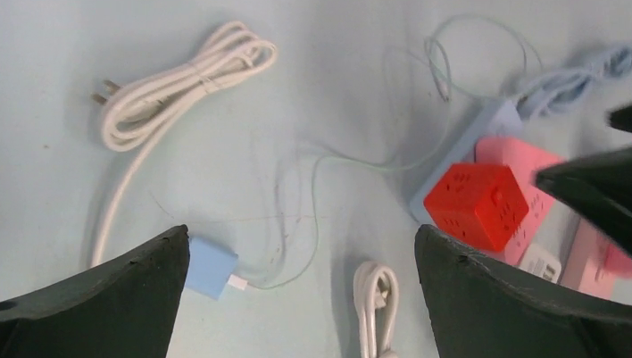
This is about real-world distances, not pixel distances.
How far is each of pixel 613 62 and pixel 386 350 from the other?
48.8 centimetres

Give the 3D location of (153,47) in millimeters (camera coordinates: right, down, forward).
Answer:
(-156, -126, 365)

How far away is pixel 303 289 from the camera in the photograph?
0.363 m

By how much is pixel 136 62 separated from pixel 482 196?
0.335 meters

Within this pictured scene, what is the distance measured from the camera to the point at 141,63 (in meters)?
0.358

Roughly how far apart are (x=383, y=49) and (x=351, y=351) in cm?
32.3

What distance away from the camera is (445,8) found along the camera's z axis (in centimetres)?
47.9

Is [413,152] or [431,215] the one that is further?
[413,152]

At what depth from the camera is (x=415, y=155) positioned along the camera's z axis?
0.426m

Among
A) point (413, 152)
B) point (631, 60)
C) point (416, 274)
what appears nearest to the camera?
point (416, 274)

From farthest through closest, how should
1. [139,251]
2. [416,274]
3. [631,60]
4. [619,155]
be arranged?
[631,60]
[416,274]
[619,155]
[139,251]

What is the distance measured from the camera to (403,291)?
0.392 meters

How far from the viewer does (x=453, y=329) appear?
0.111 m

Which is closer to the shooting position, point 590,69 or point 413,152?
point 413,152

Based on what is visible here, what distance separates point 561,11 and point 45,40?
24.48 inches

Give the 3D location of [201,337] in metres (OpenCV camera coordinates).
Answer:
(-0.100, 0.139, 0.328)

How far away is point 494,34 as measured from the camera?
49.4 cm

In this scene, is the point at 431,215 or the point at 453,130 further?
the point at 453,130

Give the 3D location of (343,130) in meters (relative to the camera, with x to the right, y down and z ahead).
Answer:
(0.028, -0.050, 0.406)

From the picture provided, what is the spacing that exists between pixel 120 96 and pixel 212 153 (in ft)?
0.304

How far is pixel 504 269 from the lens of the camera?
0.099 meters

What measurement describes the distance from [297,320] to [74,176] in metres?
0.236

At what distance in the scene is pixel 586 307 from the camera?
71 mm
